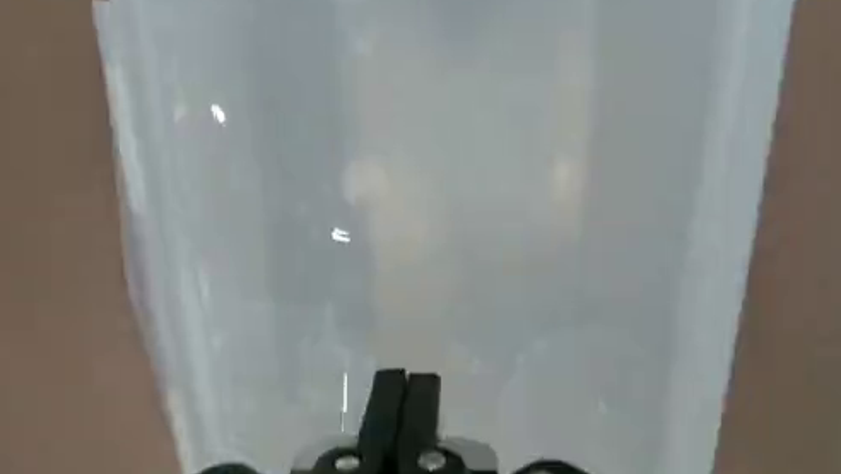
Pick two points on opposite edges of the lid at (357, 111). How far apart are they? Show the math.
Real span ≈ 25.4 cm
Edges: (106, 84), (766, 155)
Span in the image = √((766 - 106)² + (155 - 84)²) = 664 px
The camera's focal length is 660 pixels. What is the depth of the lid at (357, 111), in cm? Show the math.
Depth = focal length · real span / span in the image = 660 · 25.4 / 664 = 25.2 cm
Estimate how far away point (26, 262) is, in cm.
29.2
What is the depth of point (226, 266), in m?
0.265
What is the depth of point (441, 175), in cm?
25.9
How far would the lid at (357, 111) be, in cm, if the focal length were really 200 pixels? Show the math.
Depth = focal length · real span / span in the image = 200 · 25.4 / 664 = 7.7 cm
